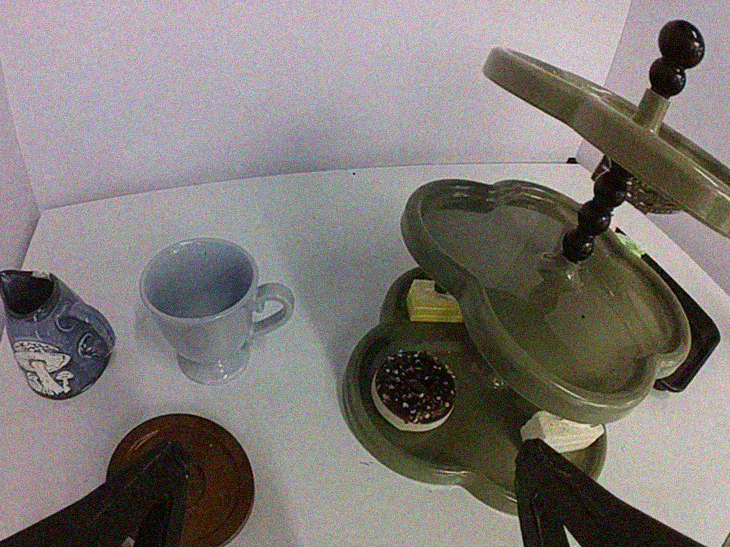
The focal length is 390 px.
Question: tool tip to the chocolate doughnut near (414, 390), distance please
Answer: ~205 mm

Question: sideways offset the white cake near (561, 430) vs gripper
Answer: 169 mm right

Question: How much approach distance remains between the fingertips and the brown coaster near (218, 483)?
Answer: ~83 mm

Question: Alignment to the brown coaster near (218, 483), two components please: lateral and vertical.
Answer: 95 mm left, 148 mm down

